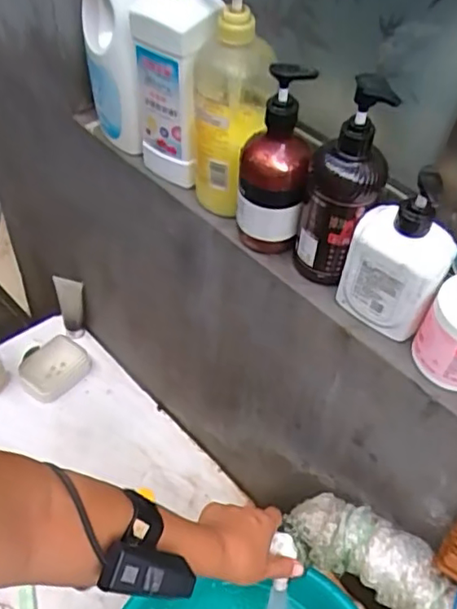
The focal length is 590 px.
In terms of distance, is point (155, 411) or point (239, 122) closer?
point (239, 122)

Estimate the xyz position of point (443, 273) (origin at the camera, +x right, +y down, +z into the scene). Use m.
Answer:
(0.189, -0.027, 0.527)

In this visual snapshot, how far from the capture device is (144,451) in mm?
1075

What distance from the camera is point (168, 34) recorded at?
599mm

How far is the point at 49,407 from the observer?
1.124 metres

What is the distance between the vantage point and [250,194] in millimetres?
598

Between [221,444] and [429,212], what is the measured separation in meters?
0.619

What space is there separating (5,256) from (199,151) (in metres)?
1.104

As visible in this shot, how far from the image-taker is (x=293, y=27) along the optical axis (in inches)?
24.42

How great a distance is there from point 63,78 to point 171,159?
0.706 feet

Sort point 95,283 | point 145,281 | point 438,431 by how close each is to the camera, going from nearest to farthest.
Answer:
point 438,431, point 145,281, point 95,283

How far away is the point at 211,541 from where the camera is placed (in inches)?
20.74

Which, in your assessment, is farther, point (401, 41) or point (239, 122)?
point (239, 122)

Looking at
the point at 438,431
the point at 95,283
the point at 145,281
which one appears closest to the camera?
the point at 438,431

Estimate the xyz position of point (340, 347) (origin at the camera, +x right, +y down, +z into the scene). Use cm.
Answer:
(11.8, 4.5, 62.1)

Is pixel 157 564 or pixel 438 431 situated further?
pixel 438 431

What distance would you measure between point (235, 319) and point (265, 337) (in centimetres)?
4.8

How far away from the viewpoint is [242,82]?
58.8cm

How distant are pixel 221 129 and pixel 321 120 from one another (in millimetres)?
108

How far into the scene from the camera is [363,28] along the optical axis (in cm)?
53.9

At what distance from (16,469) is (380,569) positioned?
0.423 m

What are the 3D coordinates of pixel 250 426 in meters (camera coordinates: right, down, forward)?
(0.033, 0.183, 0.879)

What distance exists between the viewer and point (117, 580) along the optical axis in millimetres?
403
